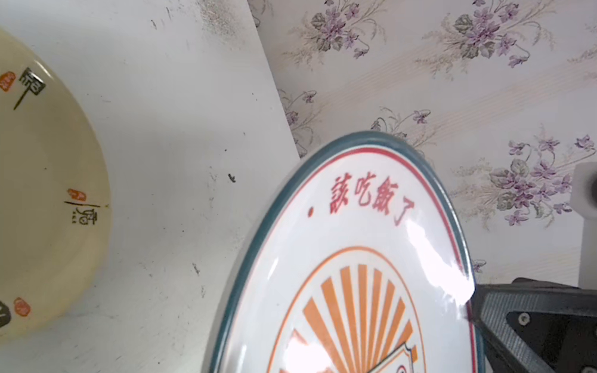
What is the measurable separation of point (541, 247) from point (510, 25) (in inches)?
11.93

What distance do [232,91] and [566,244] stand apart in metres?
0.52

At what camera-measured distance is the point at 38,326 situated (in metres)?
0.17

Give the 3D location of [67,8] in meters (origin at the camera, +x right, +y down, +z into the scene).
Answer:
(-0.167, -0.120, 0.268)

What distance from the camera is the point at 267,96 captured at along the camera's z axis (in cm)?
59.7

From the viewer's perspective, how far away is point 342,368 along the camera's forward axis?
0.492 ft

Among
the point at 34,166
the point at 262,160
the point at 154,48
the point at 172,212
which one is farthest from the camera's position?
the point at 262,160

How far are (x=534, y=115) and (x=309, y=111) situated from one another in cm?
32.6

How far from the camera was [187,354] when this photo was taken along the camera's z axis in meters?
0.28

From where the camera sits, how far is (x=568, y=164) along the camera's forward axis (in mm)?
643

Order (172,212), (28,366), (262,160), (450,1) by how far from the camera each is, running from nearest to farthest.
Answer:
(28,366) → (172,212) → (262,160) → (450,1)

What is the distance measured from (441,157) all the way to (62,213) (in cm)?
59.3

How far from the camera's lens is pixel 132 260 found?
253 mm

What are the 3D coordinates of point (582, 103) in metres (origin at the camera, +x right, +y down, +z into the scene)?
(0.374, -0.104, 0.630)

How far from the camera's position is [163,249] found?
0.937 feet

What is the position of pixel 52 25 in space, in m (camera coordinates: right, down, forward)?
(-0.167, -0.102, 0.249)

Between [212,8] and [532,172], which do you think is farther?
[532,172]

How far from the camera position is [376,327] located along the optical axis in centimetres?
16.9

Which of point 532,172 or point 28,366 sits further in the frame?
point 532,172

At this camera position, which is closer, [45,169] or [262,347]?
[262,347]

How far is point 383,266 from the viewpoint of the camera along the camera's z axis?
17.1 centimetres

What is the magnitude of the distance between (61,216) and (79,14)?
15.7 centimetres

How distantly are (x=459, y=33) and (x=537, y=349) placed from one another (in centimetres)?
52.8
